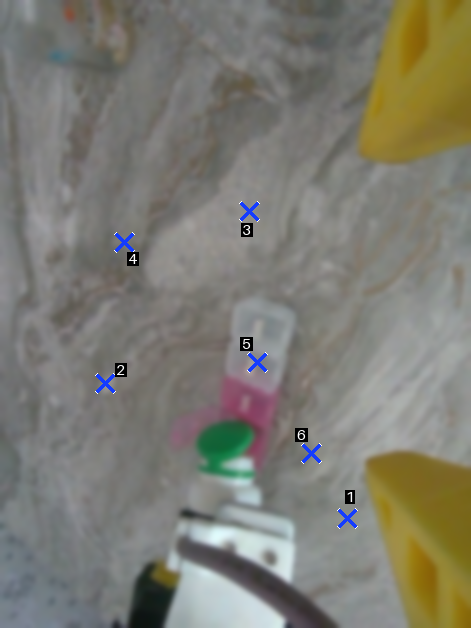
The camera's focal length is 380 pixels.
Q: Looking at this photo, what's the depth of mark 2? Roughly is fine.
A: 39 centimeters or so.
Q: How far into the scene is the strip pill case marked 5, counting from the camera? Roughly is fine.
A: It's roughly 26 centimeters from the lens.
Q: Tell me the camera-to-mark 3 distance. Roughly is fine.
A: It's about 25 centimeters away.
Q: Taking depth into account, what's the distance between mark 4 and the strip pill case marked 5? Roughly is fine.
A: 15 centimeters or so.
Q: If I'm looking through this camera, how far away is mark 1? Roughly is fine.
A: Its depth is about 28 centimeters.
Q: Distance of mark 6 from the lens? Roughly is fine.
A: 28 centimeters, roughly.
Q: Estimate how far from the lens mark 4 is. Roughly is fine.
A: 32 centimeters.
